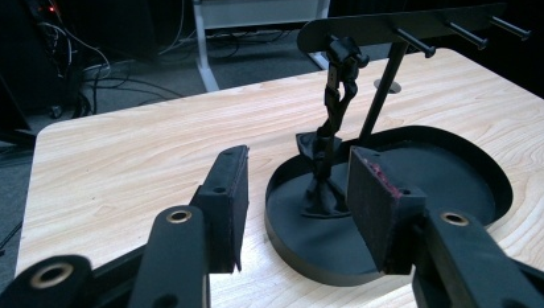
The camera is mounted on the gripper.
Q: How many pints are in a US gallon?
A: There are 8 pints in a US gallon.
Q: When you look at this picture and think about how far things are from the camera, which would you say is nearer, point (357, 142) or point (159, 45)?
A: That would be point (357, 142).
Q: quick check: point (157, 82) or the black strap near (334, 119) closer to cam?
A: It looks like the black strap near (334, 119) is nearer.
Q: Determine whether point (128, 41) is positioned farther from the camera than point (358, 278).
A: yep
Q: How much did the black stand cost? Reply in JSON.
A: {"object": "black stand", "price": null, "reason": "can't tell from the photo"}
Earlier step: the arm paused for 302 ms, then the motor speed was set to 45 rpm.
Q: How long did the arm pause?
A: 302 ms
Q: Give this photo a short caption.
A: Gripper approaching a black stand
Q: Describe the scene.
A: Two dark gripper fingers reach over a light wood-grain table towards a black stand with a rounded tray base. A twisted black item hangs from the stand's top bar, which also has several pegs sticking out. Behind the table are a dark floor, some cables and a pale metal-legged piece of furniture.
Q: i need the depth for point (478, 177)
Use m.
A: Depth: 0.370 m.
